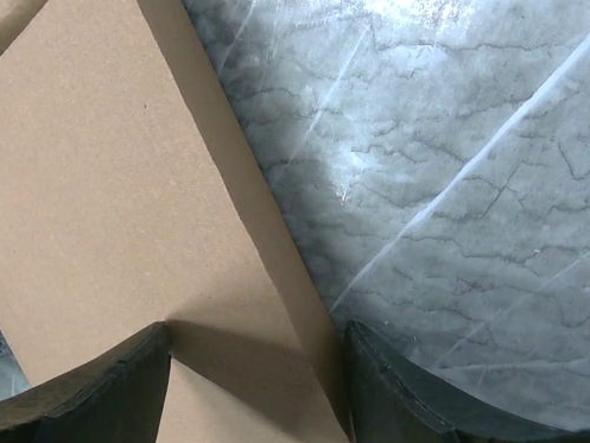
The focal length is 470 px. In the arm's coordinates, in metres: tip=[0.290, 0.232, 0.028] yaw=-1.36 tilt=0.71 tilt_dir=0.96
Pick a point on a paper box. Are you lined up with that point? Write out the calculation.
Paper box: pixel (86, 168)
Spot straight below the gripper: (255, 333)
Gap right in the image ≈ -0.048 m
Gap up in the image ≈ 0.051 m
Image right, in the arm's axes = (cos(yaw), sin(yaw)) = (cos(-1.36), sin(-1.36)) = (0.209, -0.978)
Image up, in the arm's axes = (-sin(yaw), cos(yaw)) = (0.978, 0.209)
Move = gap right × image right + gap up × image up = -0.048 × (0.209, -0.978) + 0.051 × (0.978, 0.209) = (0.040, 0.058) m
Target = tip + move = (0.290, 0.232) + (0.040, 0.058) = (0.330, 0.290) m
Length of the move = √(0.040² + 0.058²) = 0.070 m
Lined up (within 0.02 m)? 0.070 ≥ 0.02, so no
